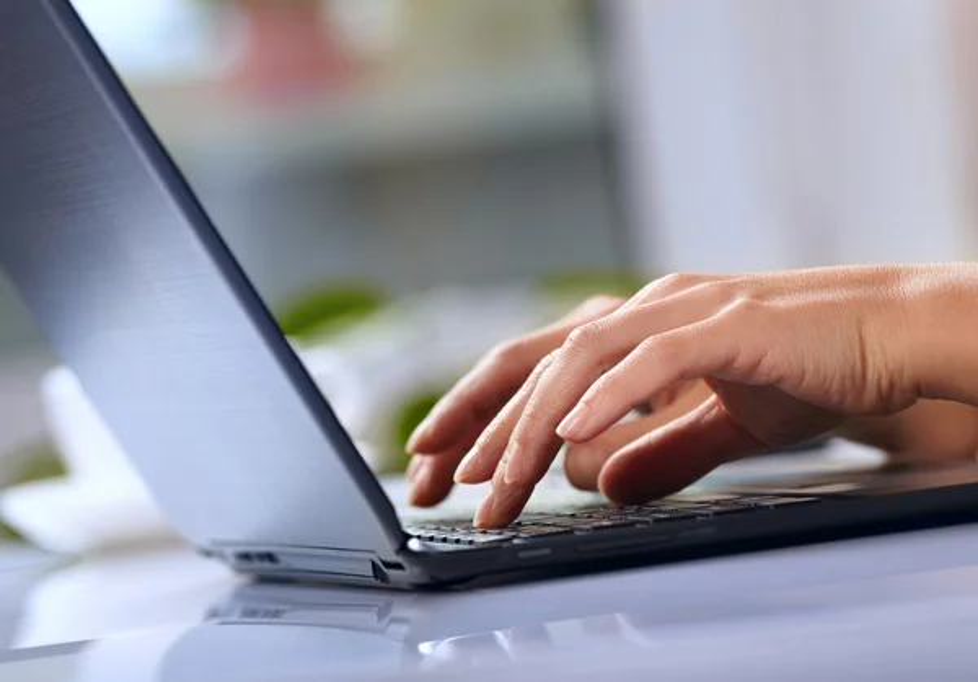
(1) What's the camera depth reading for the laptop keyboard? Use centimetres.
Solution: 57.9
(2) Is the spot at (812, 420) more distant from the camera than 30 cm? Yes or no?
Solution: Yes
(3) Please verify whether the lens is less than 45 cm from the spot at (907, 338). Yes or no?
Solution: No
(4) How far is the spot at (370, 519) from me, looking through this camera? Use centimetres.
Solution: 53.7
